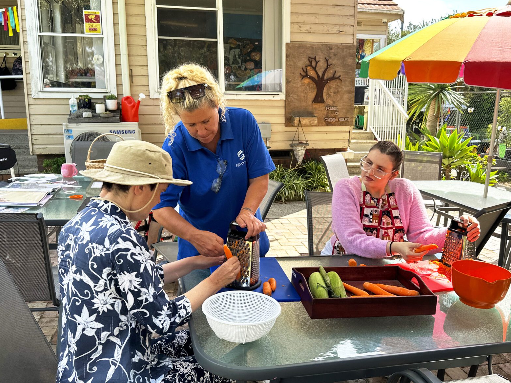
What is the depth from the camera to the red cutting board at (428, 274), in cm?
223.2
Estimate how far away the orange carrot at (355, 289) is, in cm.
190.1
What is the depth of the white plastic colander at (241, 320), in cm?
166.5
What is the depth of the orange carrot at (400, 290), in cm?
187.0
